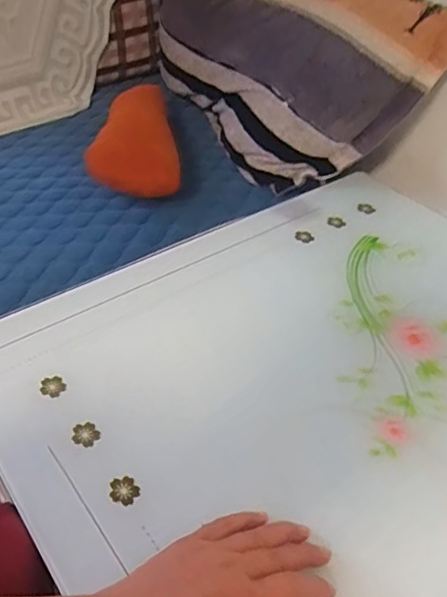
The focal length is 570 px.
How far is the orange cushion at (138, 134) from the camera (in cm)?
93.5
